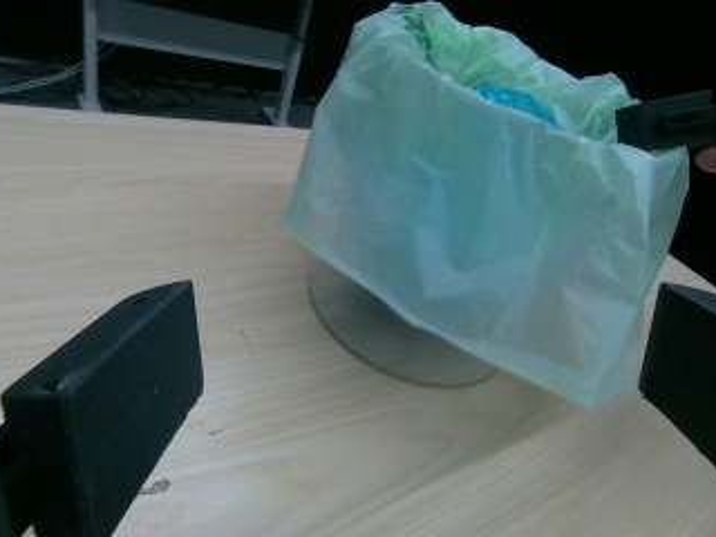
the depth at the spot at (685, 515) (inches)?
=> around 10 inches
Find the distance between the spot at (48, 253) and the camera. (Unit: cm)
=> around 27 centimeters
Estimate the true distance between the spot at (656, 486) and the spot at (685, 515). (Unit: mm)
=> around 18 millimeters
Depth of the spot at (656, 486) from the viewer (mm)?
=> around 267 millimeters
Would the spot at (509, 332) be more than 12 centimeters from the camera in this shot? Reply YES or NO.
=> YES
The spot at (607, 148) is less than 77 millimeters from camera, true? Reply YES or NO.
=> NO
